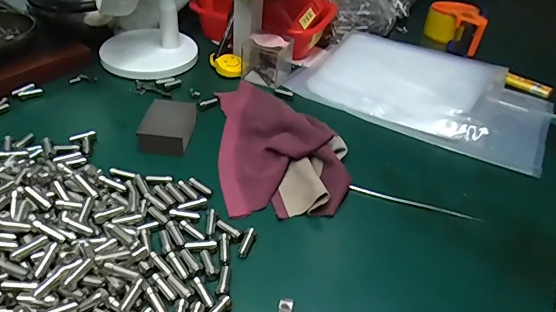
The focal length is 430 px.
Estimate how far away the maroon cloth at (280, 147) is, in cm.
47.6
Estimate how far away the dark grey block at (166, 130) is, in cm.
48.1
